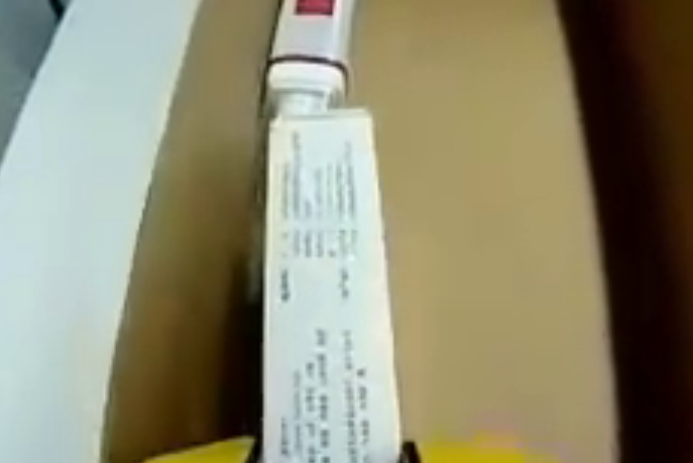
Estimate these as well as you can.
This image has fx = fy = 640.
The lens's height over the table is 198 mm.
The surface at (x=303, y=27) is 32 mm above the table.
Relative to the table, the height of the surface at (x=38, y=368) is 0 mm.
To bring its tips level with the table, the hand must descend 60 mm.
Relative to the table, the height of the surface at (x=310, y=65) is 31 mm.
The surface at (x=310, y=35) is 31 mm above the table.
